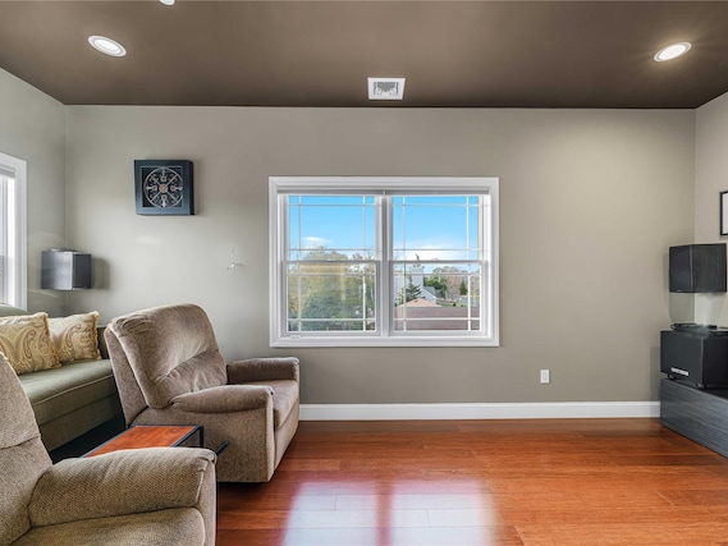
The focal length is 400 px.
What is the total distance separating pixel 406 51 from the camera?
259 cm

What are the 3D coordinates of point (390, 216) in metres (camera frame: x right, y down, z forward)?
(0.24, -0.50, 3.54)

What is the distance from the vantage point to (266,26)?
2.38 meters

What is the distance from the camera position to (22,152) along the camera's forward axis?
10.4 feet

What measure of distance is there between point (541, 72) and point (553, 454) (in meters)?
2.71

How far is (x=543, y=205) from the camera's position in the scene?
3441mm

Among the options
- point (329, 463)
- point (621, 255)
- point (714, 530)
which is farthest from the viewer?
point (621, 255)

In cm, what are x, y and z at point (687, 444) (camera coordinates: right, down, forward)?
(241, 128, 289)

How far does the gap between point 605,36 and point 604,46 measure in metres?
0.12

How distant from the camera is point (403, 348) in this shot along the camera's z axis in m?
3.48

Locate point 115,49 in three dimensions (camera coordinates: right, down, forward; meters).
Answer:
(-1.60, -1.45, 2.68)

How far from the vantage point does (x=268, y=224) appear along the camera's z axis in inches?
138

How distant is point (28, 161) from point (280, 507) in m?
3.19

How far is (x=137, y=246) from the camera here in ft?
11.6

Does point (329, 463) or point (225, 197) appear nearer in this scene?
point (329, 463)

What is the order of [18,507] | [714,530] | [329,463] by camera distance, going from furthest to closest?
[329,463], [714,530], [18,507]

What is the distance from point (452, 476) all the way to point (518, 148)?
8.72 feet

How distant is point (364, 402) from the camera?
348 centimetres

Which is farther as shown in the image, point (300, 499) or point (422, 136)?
point (422, 136)

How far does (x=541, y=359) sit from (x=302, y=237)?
7.75ft

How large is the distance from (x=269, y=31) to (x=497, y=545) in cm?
303

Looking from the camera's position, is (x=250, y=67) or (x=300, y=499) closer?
(x=300, y=499)

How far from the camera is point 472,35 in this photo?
2.41 m
